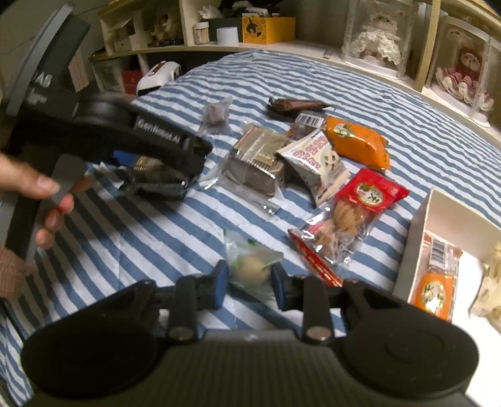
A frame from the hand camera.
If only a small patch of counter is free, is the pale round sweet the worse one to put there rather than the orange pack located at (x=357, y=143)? no
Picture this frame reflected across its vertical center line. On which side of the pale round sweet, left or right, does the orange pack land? left
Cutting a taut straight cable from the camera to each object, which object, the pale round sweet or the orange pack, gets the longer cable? the orange pack
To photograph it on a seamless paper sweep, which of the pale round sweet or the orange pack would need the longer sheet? the orange pack
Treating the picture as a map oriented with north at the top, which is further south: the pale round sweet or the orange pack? the pale round sweet
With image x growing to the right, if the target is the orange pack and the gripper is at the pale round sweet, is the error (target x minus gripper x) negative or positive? positive
